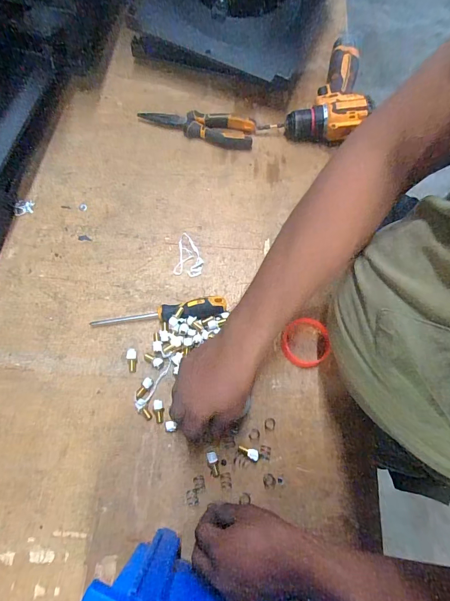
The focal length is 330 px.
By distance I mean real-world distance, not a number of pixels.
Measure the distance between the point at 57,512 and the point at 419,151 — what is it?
55.6 centimetres

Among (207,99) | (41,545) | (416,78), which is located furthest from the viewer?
(207,99)

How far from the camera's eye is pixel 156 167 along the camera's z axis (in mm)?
569

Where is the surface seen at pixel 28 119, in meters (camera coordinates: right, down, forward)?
(-0.325, -0.300, 0.546)

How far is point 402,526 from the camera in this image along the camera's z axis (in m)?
1.097

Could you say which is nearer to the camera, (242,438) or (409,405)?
(409,405)

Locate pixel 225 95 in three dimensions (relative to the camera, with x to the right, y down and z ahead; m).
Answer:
(0.000, -0.382, 0.616)

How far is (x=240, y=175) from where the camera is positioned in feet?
1.883

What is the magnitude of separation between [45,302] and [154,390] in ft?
0.689

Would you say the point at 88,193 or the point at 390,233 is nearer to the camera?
the point at 390,233

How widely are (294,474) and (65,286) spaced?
41.8 cm

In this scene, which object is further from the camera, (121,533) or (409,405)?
(121,533)

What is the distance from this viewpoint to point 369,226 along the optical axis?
0.319 metres

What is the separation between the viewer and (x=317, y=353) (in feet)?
1.547

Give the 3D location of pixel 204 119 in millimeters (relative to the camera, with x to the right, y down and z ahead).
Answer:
(-36, -317, 579)

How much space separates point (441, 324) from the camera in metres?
0.220

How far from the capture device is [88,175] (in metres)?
0.558

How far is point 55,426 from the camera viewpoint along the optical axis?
43.9cm

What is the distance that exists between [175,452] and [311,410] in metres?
0.192

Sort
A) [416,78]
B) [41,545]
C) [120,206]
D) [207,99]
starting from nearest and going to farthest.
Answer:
[416,78] → [41,545] → [120,206] → [207,99]

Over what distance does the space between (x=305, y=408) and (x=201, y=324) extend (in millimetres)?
187

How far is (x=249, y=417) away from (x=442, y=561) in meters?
1.070

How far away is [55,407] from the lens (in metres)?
0.446
